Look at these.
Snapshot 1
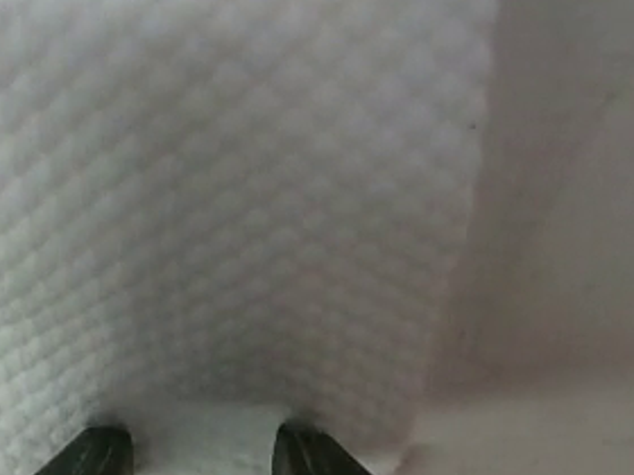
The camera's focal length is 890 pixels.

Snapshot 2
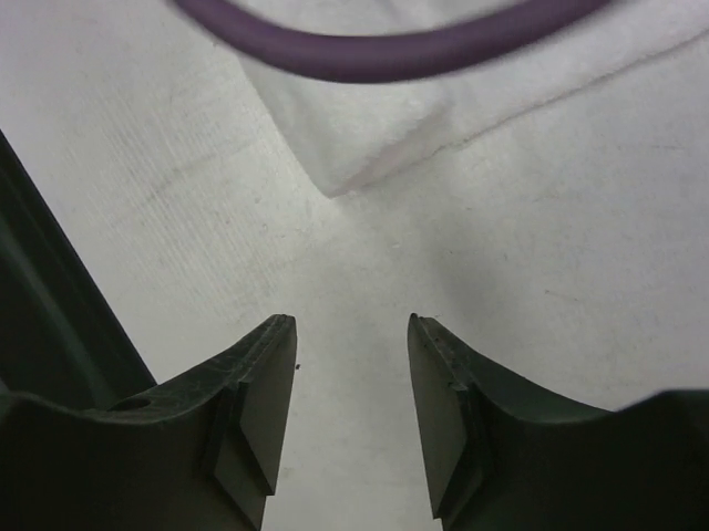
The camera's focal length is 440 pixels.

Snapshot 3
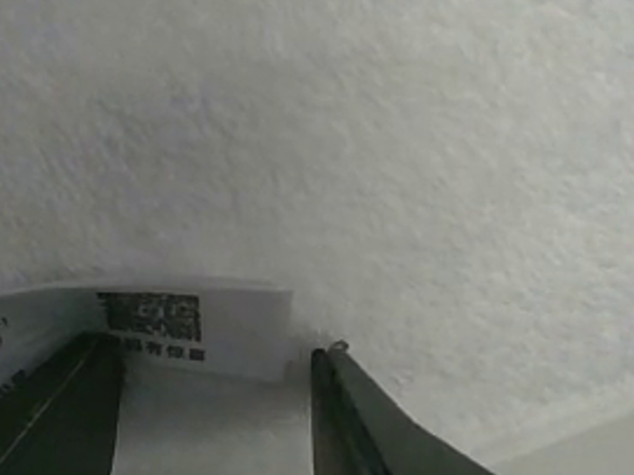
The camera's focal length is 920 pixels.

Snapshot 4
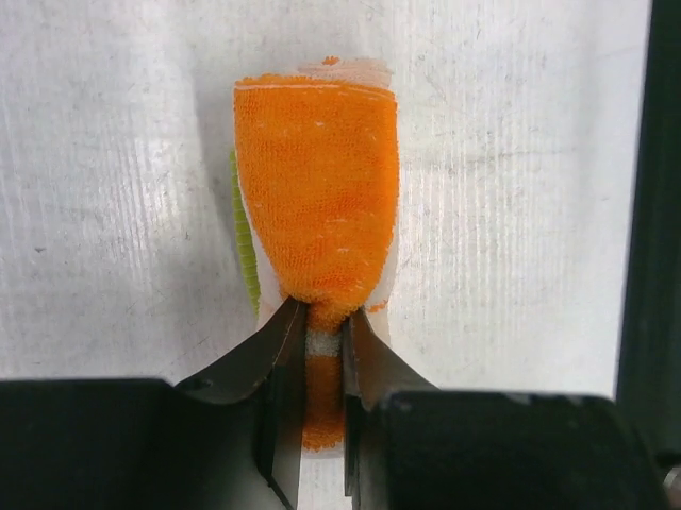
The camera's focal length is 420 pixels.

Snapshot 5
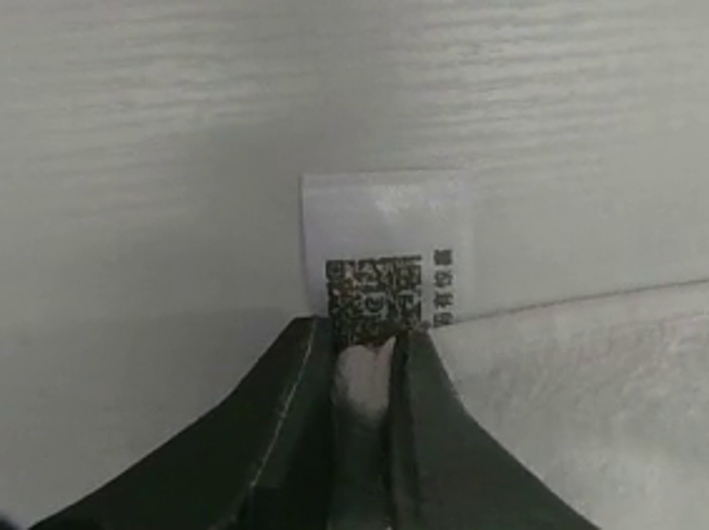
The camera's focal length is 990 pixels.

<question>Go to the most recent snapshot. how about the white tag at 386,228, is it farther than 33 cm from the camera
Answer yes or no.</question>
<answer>no</answer>
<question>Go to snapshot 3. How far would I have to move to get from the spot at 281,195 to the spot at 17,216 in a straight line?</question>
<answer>around 3.8 cm</answer>
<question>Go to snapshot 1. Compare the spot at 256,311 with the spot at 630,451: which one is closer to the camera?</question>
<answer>the spot at 256,311</answer>
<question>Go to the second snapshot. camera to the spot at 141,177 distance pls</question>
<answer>around 30.0 cm</answer>
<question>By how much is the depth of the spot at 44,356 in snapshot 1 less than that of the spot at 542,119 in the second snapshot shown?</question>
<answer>11.7 cm</answer>
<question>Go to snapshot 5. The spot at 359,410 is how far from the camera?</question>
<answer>around 14.6 cm</answer>
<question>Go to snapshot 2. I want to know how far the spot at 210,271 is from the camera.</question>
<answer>around 30.8 cm</answer>
